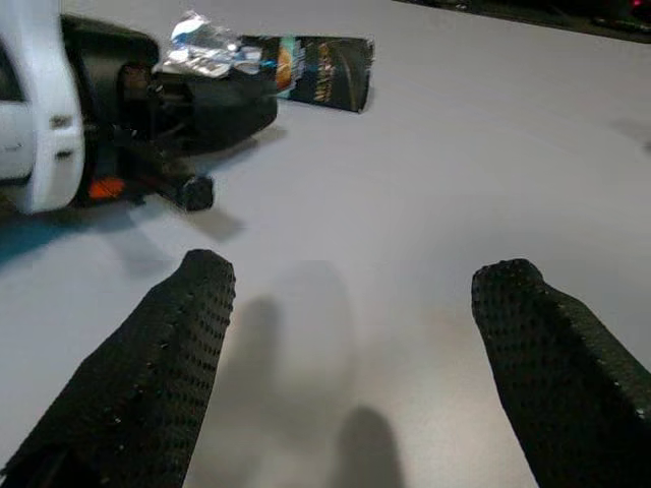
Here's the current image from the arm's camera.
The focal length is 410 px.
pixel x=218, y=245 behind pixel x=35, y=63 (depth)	43 mm
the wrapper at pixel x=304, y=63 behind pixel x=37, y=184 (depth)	117 mm
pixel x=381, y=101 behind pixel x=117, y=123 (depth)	139 mm
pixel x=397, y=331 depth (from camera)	143 mm
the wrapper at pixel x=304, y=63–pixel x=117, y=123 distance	136 mm
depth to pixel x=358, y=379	128 mm
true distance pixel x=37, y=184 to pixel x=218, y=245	61 mm
